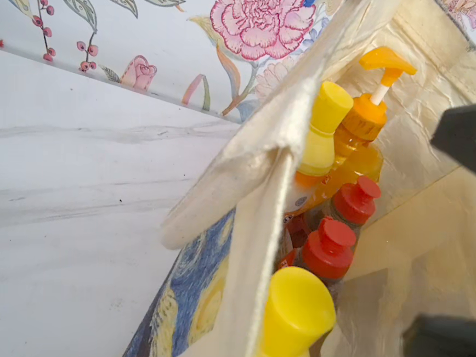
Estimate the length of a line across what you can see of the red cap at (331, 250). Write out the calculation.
Real span: about 3.0 cm
Endpoints: (308, 237), (351, 262)
Apparent span = sqrt((351 - 308)^2 + (262 - 237)^2) = 50 px
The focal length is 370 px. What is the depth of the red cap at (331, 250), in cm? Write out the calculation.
Distance from the camera = focal length * real span / apparent span = 370 * 3.0 / 50 = 22.2 cm
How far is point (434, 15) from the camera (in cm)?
26.4
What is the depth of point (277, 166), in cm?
9.7
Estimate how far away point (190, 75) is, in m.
0.627
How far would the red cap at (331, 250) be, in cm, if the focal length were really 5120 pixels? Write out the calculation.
Distance from the camera = focal length * real span / apparent span = 5120 * 3.0 / 50 = 307.2 cm
